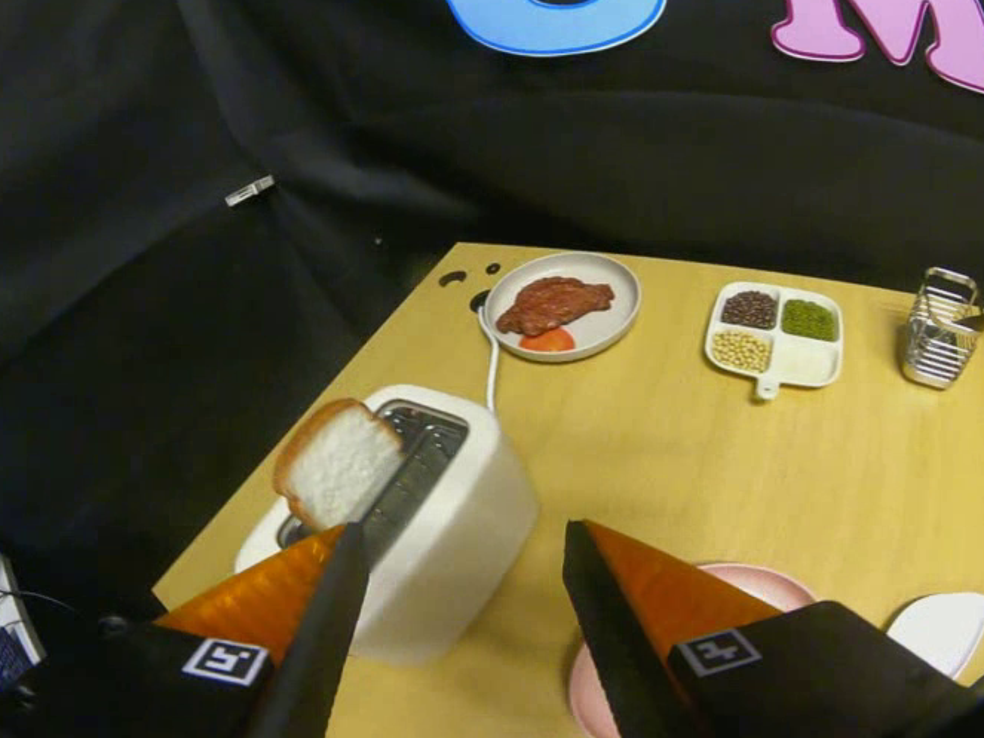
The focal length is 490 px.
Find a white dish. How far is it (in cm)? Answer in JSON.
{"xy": [603, 325], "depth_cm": 57.4}
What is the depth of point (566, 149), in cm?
61.8
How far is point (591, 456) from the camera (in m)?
0.451
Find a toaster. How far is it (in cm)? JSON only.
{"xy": [450, 511], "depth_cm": 27.0}
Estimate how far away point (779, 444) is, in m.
0.388
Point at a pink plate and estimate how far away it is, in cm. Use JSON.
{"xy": [768, 585], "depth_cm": 27.6}
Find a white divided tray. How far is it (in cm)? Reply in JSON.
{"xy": [806, 358], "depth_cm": 43.1}
